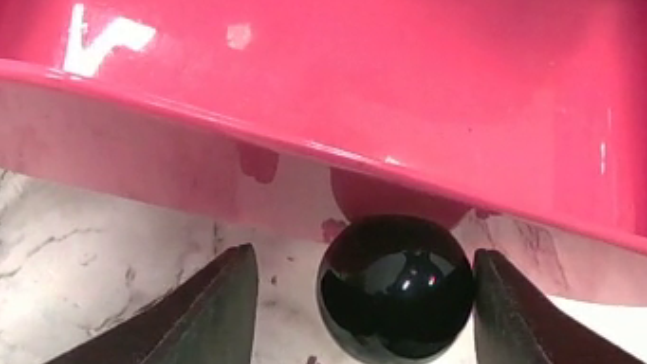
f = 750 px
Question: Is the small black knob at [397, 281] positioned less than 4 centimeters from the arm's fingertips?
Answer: Yes

